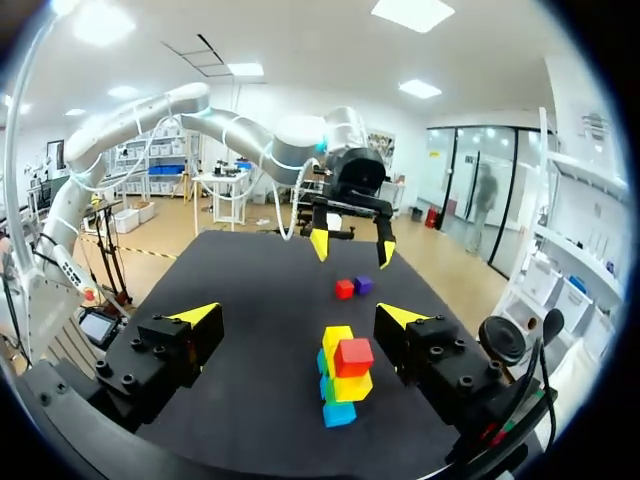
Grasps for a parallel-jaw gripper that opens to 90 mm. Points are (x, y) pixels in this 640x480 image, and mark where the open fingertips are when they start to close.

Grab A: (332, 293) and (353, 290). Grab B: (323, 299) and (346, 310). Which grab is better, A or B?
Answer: A

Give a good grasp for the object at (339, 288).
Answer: [[334, 297], [354, 289]]

